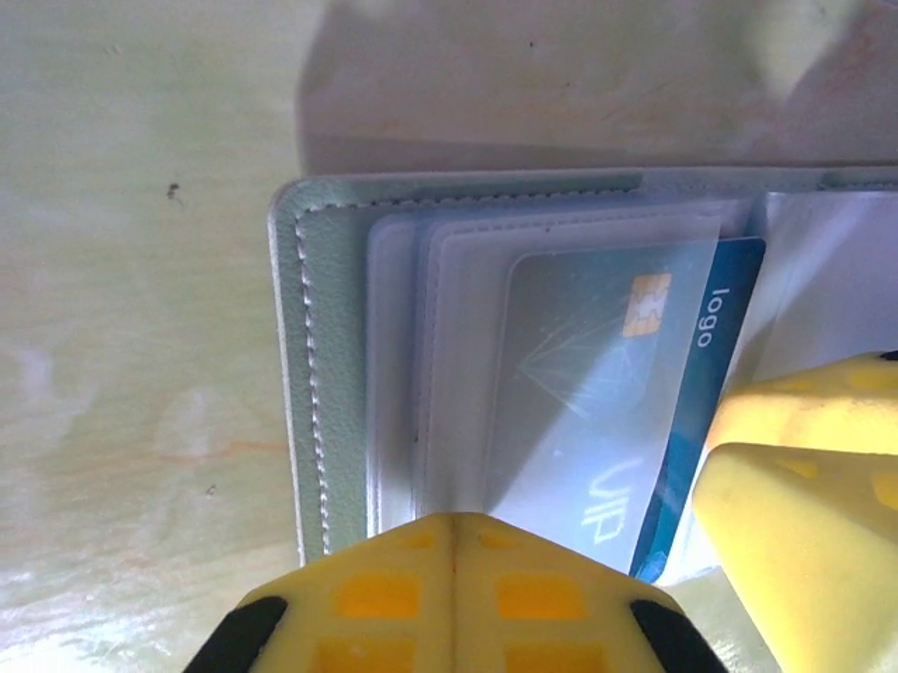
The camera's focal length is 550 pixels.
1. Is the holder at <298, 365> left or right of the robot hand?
left
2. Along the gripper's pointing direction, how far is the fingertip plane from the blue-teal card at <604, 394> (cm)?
1.0
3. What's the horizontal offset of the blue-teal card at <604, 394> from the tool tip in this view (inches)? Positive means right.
1.0
